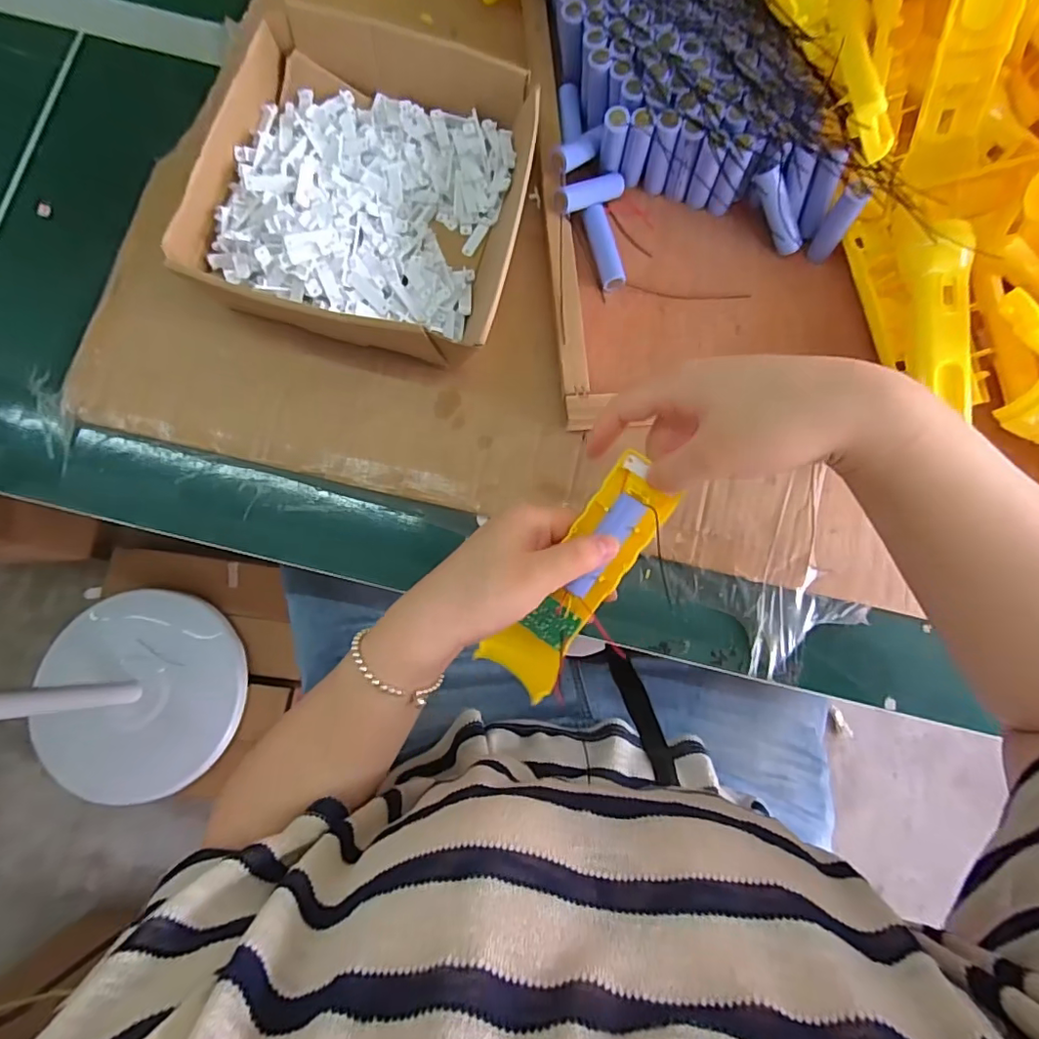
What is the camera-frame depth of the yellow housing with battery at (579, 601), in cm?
33.1
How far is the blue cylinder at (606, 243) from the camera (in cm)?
43.5
